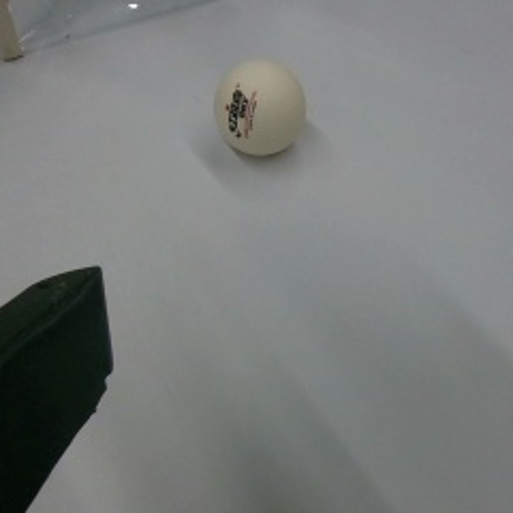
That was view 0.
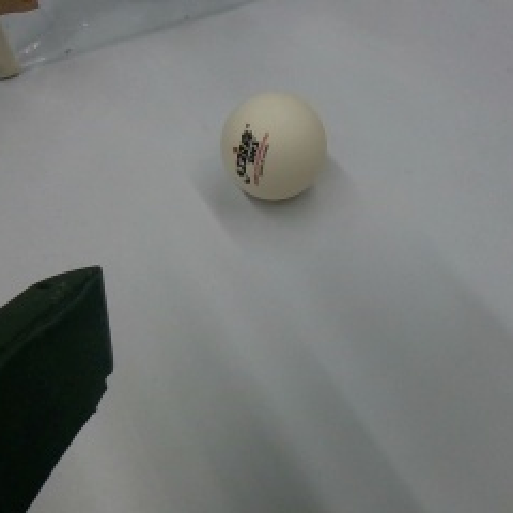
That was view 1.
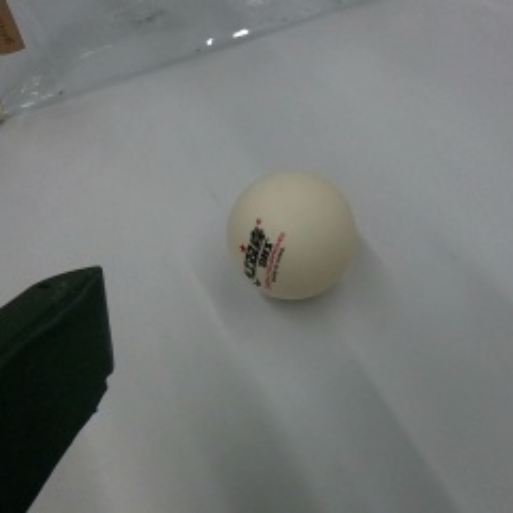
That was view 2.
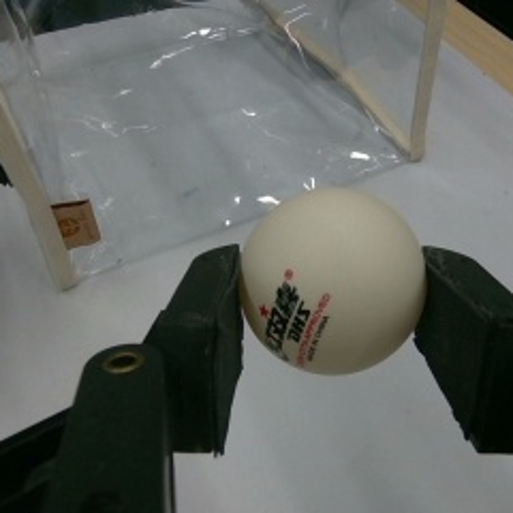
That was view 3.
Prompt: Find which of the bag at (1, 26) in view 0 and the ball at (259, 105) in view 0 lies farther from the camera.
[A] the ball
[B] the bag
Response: [B]

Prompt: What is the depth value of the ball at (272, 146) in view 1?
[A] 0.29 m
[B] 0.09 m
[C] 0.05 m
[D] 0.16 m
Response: [D]

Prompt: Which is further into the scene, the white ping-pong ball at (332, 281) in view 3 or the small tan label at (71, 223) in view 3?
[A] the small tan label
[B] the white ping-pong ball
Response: [A]

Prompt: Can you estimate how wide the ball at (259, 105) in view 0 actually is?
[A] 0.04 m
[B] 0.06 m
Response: [A]

